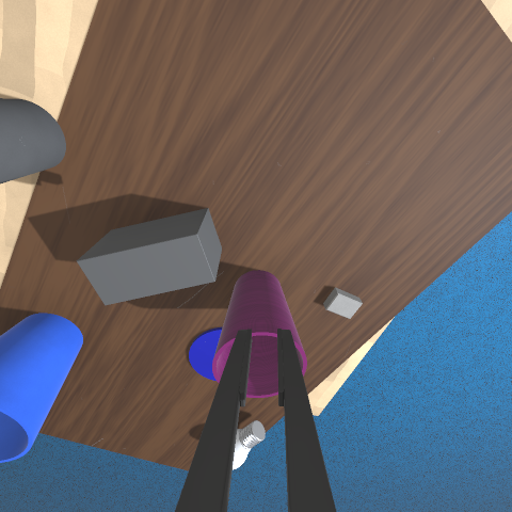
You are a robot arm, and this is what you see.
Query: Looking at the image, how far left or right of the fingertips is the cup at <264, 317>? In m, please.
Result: 0.003 metres left.
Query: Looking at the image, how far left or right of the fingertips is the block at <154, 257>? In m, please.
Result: 0.083 metres left.
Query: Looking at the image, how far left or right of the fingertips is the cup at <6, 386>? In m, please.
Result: 0.201 metres left.
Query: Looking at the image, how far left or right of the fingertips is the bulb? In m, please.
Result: 0.031 metres left.
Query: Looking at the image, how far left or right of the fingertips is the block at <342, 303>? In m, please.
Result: 0.077 metres right.
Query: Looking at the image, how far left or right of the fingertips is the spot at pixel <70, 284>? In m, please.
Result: 0.196 metres left.
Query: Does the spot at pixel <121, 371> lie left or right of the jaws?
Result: Left.
